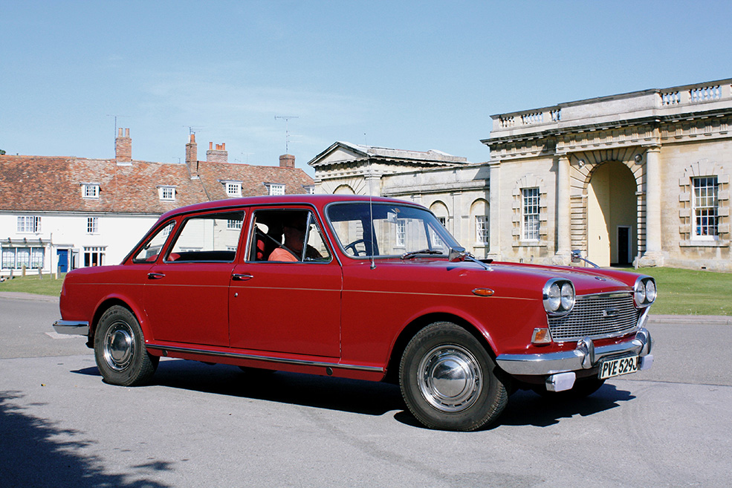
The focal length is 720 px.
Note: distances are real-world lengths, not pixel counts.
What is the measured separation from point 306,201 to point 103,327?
2.84 meters

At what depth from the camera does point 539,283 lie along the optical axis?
515 cm

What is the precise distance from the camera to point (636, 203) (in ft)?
133

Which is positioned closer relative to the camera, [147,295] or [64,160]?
[147,295]

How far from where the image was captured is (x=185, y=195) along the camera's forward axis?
62375 mm

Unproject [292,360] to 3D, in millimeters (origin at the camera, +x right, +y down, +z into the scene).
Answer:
(-629, 998, 6141)

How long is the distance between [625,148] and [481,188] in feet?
34.0

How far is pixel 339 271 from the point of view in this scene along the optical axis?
603 cm

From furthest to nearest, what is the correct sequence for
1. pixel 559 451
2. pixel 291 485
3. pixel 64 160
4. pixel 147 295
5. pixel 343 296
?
pixel 64 160 > pixel 147 295 > pixel 343 296 > pixel 559 451 > pixel 291 485

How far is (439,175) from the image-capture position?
4731cm

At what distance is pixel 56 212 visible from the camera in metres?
58.2

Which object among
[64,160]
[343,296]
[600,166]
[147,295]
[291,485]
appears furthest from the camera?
[64,160]

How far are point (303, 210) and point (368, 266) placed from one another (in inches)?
38.1

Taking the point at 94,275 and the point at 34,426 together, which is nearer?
the point at 34,426

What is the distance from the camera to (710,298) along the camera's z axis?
73.4 feet

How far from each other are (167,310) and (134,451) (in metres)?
2.40

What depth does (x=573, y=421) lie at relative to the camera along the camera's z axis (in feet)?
19.1

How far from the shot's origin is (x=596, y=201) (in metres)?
39.8

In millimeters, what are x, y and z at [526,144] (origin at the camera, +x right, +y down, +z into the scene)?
(9196, -5705, 41125)

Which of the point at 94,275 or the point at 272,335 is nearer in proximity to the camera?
the point at 272,335

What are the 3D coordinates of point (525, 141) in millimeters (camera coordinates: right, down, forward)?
(9111, -5875, 41125)

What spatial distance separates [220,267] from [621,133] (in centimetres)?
3337

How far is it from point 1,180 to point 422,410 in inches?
2427
